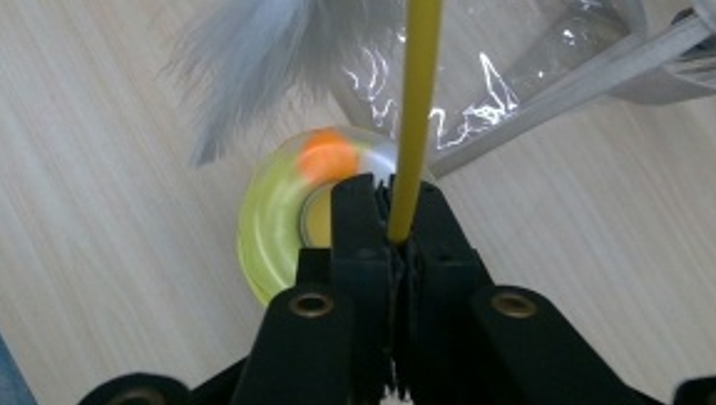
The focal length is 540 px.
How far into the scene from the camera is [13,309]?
1.087 feet

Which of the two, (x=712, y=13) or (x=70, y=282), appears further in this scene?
(x=70, y=282)

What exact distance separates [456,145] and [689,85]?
5.99 inches

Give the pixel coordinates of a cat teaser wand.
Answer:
[421, 38]

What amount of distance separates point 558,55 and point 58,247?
1.175ft

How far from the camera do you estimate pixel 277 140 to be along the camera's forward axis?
13.99 inches

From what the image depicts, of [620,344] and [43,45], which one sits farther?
[620,344]

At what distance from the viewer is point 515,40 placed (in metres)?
0.38

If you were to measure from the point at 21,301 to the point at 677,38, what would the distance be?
376mm

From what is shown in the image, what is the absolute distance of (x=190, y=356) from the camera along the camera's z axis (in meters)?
0.34

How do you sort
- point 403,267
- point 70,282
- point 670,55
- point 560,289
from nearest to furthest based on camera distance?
point 403,267
point 670,55
point 70,282
point 560,289

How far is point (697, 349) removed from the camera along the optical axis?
377 millimetres

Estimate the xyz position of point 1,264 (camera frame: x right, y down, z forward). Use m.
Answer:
(-0.226, 0.039, 0.332)

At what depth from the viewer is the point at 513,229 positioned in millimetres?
368

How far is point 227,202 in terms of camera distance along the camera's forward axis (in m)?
0.35

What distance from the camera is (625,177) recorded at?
379mm

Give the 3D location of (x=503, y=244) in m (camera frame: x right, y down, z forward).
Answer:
(0.097, 0.028, 0.366)

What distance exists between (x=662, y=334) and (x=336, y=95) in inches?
10.72
